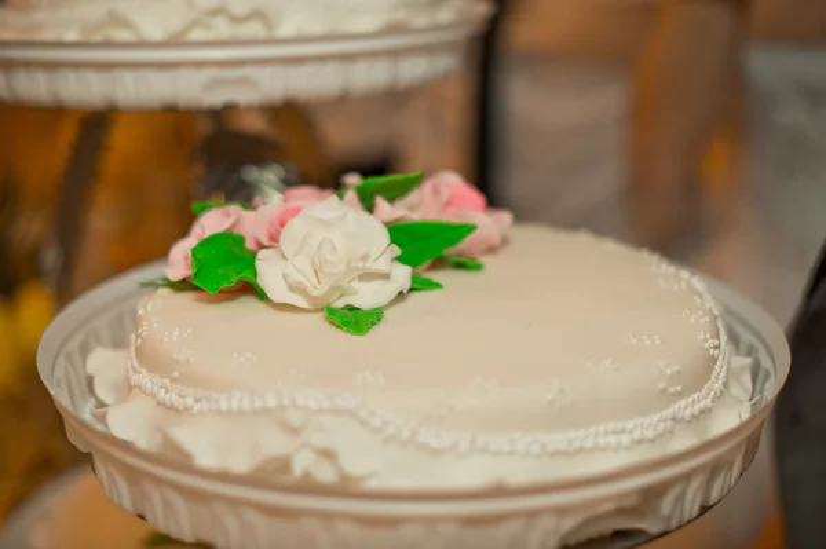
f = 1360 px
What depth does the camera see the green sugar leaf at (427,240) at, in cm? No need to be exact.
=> 62 centimeters
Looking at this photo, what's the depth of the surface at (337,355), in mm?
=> 541 millimeters
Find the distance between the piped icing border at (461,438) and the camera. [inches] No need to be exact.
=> 20 inches
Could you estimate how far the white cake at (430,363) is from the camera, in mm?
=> 535 millimeters
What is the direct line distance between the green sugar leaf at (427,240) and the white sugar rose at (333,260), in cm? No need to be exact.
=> 7 centimeters
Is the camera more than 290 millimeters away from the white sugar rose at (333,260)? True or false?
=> true
